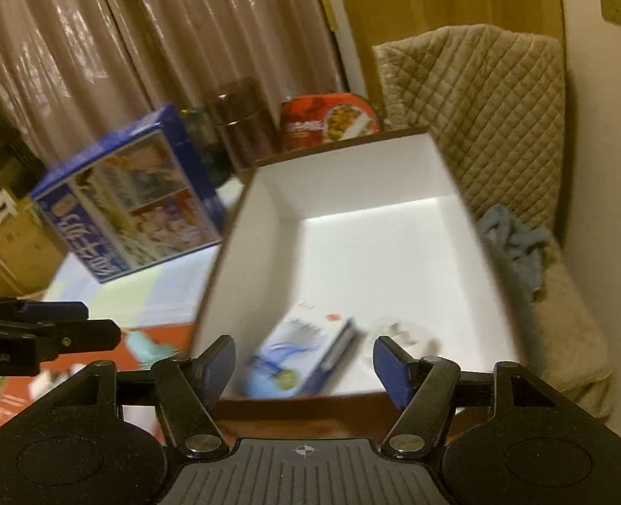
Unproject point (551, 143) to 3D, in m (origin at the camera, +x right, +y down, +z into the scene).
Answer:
(0.532, -0.242, 0.606)

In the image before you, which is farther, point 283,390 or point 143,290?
point 143,290

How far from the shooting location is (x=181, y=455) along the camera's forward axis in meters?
0.053

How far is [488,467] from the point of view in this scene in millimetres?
46

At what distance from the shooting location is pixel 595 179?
0.596 meters

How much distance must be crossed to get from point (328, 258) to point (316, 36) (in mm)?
1225

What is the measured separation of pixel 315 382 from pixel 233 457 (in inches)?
10.48

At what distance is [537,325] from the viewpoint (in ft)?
1.972

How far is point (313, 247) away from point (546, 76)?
599mm

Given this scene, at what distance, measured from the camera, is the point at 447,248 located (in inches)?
16.15

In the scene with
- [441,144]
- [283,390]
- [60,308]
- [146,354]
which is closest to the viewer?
[60,308]

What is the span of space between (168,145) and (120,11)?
1.260 meters

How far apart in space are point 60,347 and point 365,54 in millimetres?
675

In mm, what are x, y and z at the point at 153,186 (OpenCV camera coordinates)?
(-229, -97, 468)

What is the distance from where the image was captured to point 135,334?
0.423 m

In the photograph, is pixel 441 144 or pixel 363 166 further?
pixel 441 144

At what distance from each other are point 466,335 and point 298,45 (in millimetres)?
1412

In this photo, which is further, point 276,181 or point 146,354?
point 276,181

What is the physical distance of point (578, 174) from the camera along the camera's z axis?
25.97 inches

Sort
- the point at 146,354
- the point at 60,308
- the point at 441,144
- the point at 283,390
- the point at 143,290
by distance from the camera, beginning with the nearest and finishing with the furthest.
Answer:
the point at 60,308
the point at 283,390
the point at 146,354
the point at 143,290
the point at 441,144

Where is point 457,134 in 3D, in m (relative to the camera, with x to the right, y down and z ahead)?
(0.297, -0.237, 0.629)

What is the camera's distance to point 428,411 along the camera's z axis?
0.068 m

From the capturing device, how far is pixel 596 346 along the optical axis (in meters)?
0.515
